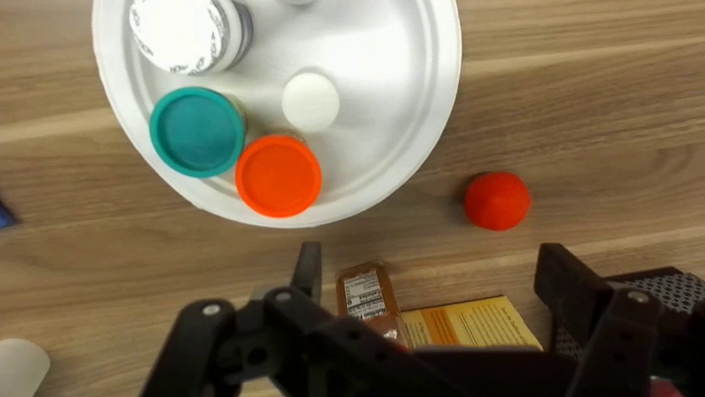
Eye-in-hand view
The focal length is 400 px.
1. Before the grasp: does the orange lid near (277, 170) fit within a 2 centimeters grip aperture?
No.
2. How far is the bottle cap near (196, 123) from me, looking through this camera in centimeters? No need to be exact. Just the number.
22
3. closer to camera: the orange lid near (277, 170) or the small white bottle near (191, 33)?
small white bottle
